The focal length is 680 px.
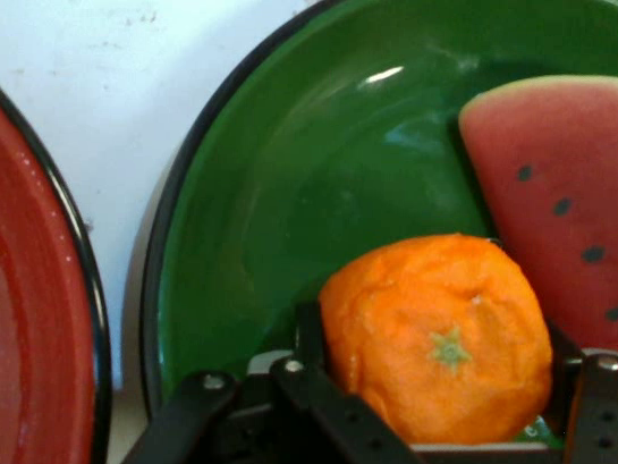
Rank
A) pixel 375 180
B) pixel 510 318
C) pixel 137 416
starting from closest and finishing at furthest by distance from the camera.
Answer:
pixel 510 318 < pixel 137 416 < pixel 375 180

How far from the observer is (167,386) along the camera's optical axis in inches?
6.69

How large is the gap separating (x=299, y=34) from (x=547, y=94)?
0.08m

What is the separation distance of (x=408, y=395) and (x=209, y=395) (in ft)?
0.14

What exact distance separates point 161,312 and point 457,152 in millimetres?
114

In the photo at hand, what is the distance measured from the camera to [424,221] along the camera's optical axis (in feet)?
0.73

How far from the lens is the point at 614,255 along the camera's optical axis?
0.20 meters

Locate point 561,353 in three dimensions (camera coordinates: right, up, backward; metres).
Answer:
(0.055, -0.027, -0.154)

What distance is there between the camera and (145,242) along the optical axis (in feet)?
0.68

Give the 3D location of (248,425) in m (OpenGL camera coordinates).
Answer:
(-0.011, -0.037, -0.131)

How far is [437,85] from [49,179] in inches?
5.12

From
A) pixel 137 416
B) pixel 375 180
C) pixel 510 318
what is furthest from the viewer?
pixel 375 180

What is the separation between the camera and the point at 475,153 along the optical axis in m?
0.23

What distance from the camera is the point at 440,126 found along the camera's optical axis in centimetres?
23.2

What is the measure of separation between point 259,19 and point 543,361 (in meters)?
0.14

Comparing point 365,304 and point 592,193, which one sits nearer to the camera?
point 365,304

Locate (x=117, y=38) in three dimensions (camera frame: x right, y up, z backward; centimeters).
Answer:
(-6.2, 6.3, -21.9)

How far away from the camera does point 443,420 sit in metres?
0.14

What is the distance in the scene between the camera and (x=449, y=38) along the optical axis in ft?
0.75

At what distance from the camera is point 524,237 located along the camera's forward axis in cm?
21.7

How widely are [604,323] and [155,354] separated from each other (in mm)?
129

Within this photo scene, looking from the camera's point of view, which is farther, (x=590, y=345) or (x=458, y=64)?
(x=458, y=64)

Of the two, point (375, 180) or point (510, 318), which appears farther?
point (375, 180)
